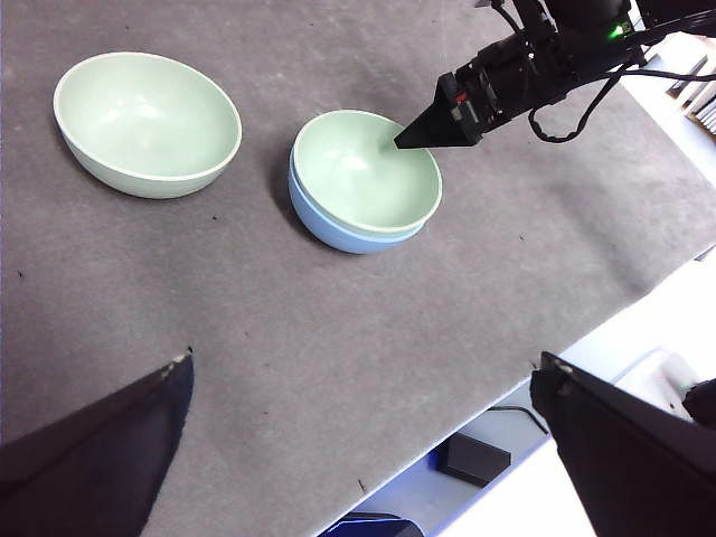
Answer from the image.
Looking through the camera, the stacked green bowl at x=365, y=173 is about 0.522 m away.
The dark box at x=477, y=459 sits 1.321 m from the camera.
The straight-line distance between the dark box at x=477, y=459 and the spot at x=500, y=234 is 0.913 m.
